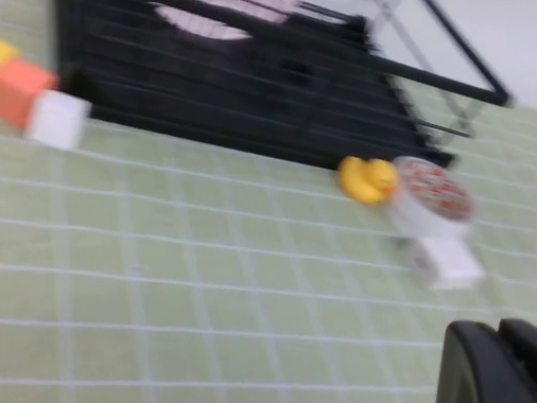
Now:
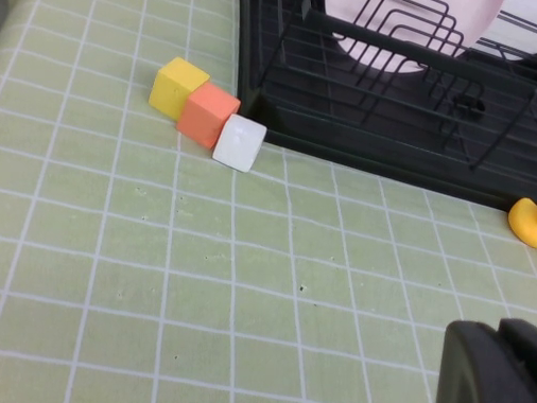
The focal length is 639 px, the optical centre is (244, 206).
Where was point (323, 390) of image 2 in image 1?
[166, 369]
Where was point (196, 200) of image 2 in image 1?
[13, 186]
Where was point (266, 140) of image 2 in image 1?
[91, 116]
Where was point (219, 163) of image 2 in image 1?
[34, 143]
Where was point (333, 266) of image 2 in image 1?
[171, 241]
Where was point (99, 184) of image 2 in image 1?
out of view
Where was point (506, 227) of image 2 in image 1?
[336, 185]
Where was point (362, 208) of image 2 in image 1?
[197, 179]
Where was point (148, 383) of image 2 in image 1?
out of view
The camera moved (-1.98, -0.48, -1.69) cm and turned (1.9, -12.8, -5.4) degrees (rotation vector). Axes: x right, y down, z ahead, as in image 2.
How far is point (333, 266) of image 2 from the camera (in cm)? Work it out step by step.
Match in image 1: (171, 241)
Lens distortion: small
With the camera's turn undone = (171, 241) rotated by (-1.9, 12.8, 5.4) degrees = (310, 262)
Parallax in x = 310 − 333 = -23 px
Pixels from centre = 310 − 244 = 66 px
Depth = (focal length × move right − pixels from centre × move ahead) ÷ parallax = (639 × (-1.98) − 66 × (-1.69)) ÷ (-23) = (-1265.22 − (-111.54)) ÷ (-23) = -1153.68 ÷ (-23) = 50.2 cm
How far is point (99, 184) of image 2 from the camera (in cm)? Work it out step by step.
Match in image 1: out of view, so can't triangulate
Depth by eye ≈ 47.4 cm
